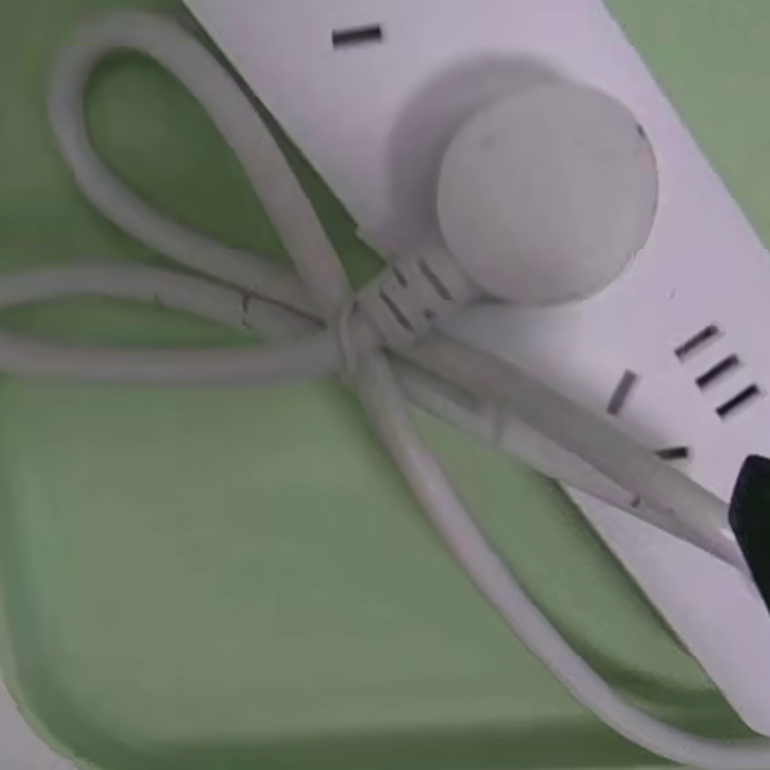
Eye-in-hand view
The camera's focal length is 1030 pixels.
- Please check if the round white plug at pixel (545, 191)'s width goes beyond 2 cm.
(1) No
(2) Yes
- 2
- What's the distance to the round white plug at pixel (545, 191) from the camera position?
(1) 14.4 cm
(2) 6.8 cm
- 1
